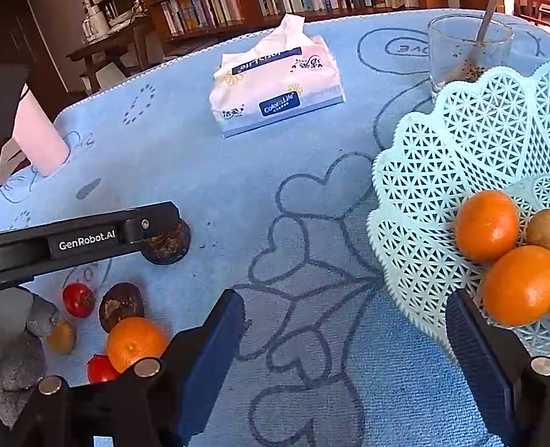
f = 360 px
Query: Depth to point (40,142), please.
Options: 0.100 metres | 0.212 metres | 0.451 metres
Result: 0.451 metres
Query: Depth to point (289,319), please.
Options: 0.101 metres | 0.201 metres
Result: 0.201 metres
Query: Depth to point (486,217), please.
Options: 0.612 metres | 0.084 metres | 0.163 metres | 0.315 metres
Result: 0.163 metres
